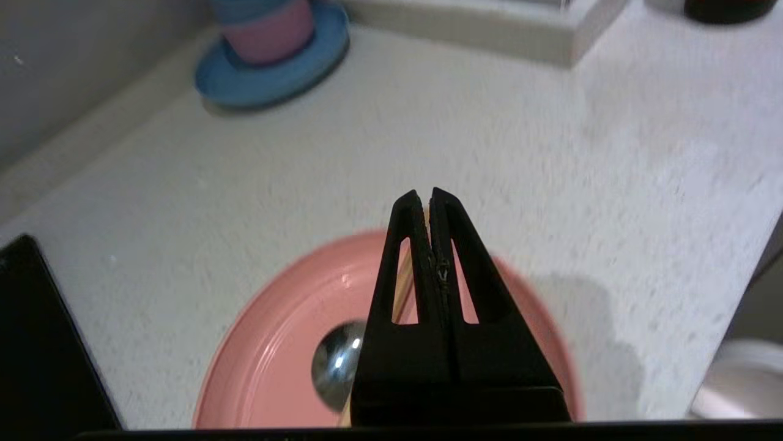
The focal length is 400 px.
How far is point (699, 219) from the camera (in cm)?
22.6
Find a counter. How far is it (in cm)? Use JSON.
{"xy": [489, 140], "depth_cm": 30.7}
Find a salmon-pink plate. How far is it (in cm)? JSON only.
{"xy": [275, 361], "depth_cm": 24.8}
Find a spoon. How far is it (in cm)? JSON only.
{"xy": [336, 365], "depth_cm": 23.3}
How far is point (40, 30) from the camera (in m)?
0.45
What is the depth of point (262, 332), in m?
0.25
